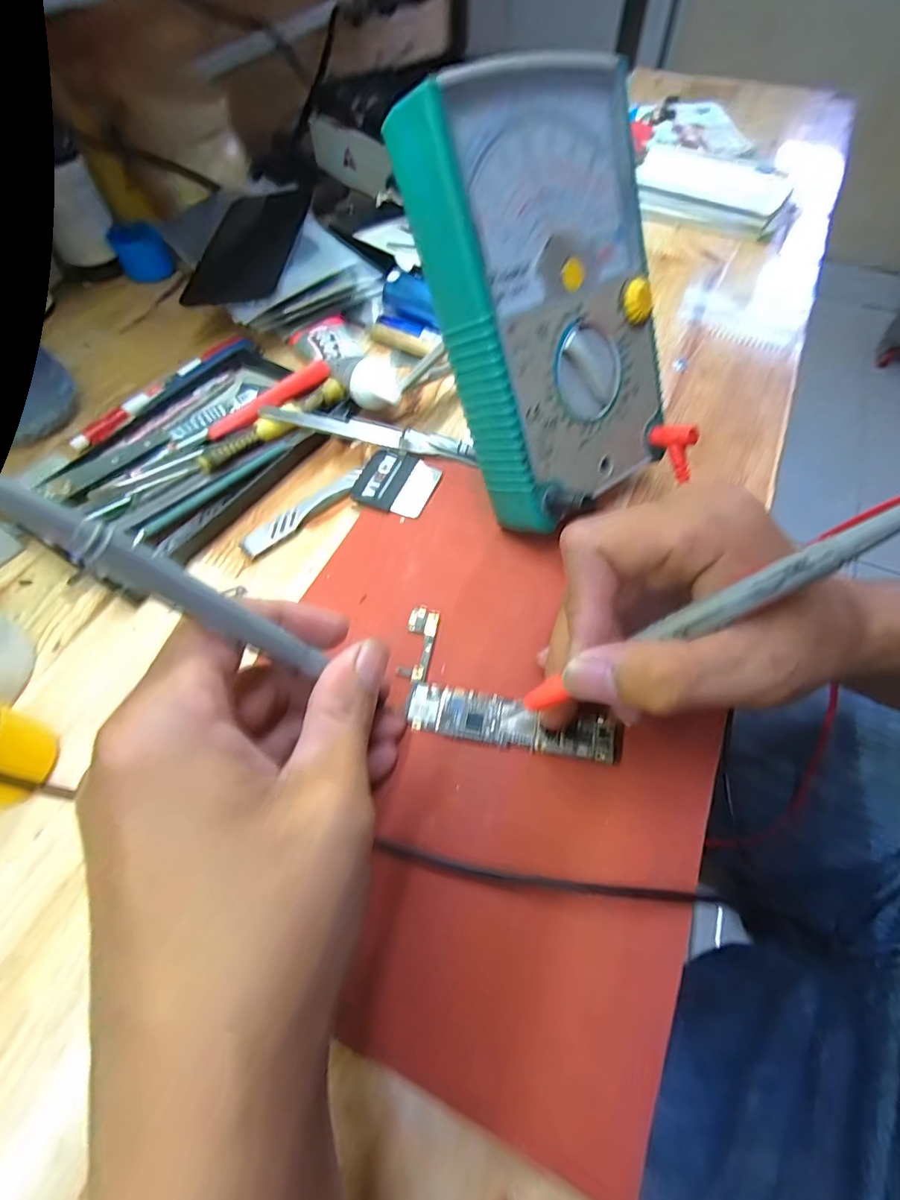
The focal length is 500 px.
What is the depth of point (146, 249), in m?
0.393
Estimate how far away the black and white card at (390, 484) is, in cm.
27.5
